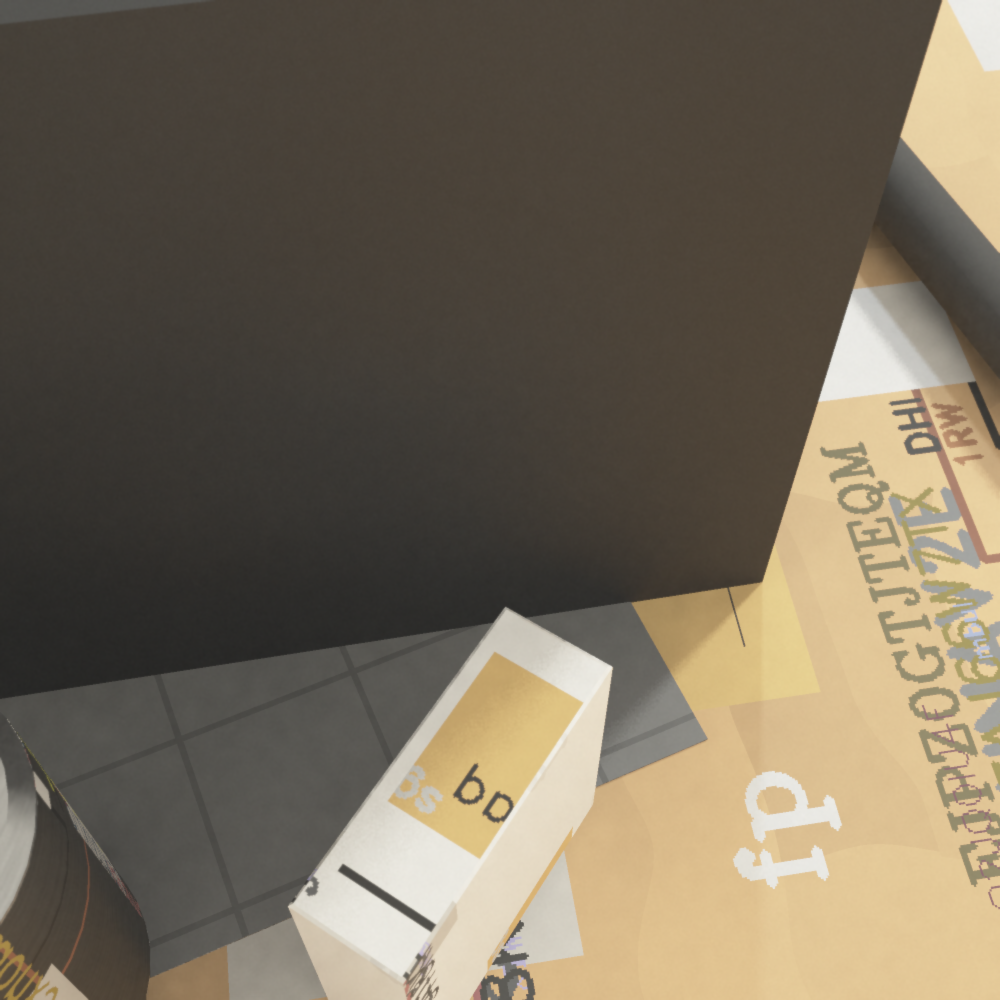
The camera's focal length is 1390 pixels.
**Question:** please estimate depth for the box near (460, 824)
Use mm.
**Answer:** roughly 285 millimetres

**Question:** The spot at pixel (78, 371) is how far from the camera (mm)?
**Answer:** roughly 284 millimetres

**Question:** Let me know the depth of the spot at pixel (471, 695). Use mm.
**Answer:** roughly 300 millimetres

